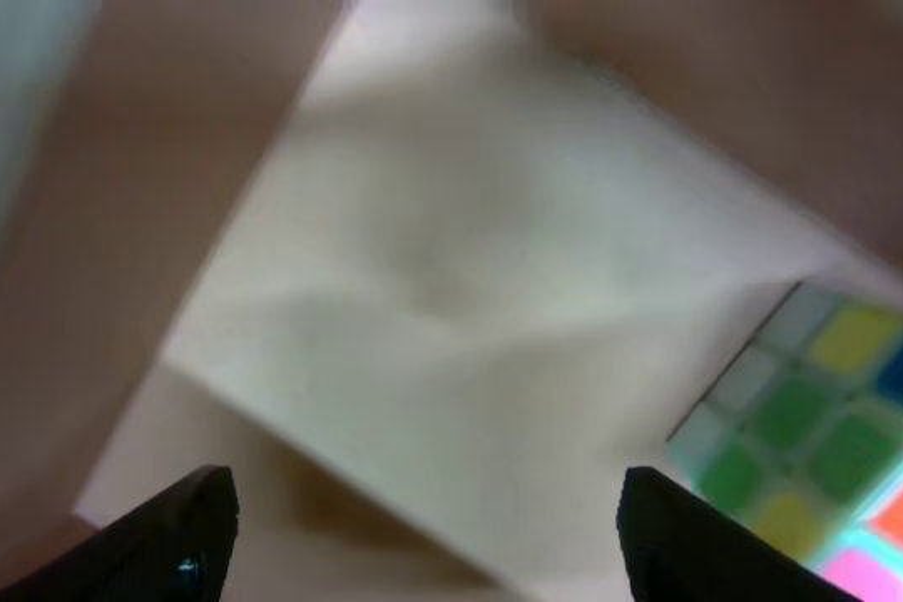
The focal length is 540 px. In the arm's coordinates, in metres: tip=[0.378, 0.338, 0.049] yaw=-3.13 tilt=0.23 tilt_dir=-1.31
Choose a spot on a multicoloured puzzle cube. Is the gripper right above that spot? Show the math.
Multicoloured puzzle cube: at (815, 440)
Spot straight below the gripper: (431, 378)
Gap right in the image ≈ 0.078 m
Gap up in the image ≈ 0.004 m
Image right, in the arm's axes = (cos(yaw), sin(yaw)) = (cos(-3.13), sin(-3.13)) = (-1.000, -0.012)
Image up, in the arm's axes = (-sin(yaw), cos(yaw)) = (0.012, -1.000)
Move = gap right × image right + gap up × image up = 0.078 × (-1.000, -0.012) + 0.004 × (0.012, -1.000) = (-0.078, -0.005) m
Target = tip + move = (0.378, 0.338) + (-0.078, -0.005) = (0.300, 0.333) m
Distance to move = √((-0.078)² + (-0.005)²) = 0.078 m
Lined up (within 0.02 m)? 0.078 ≥ 0.02, so no
